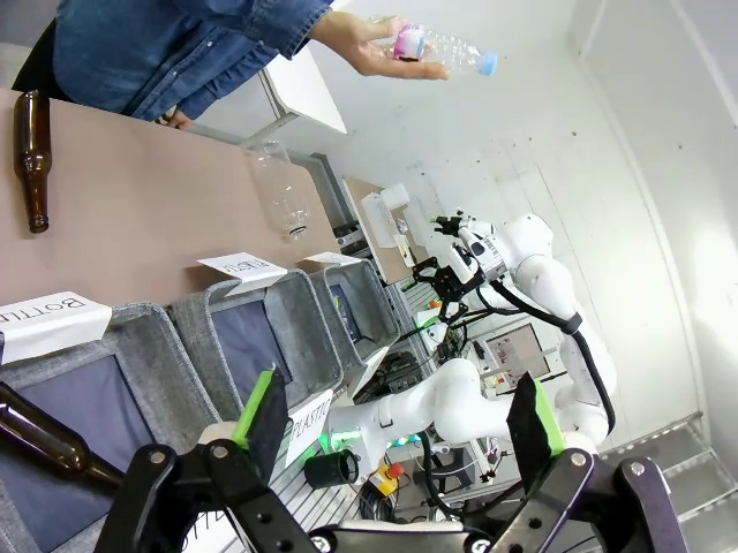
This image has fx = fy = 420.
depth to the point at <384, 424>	94cm
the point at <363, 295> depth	100cm
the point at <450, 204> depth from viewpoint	314cm
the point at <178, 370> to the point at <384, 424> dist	61cm
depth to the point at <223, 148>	79cm
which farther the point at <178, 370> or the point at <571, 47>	the point at <571, 47>
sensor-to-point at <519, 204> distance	298cm
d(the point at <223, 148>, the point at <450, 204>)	257cm
